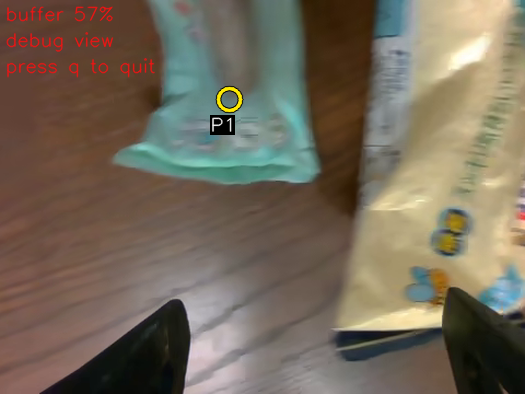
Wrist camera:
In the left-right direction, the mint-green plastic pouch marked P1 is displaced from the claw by 2.9 centimetres left.
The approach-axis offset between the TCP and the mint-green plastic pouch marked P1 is 6.3 centimetres.
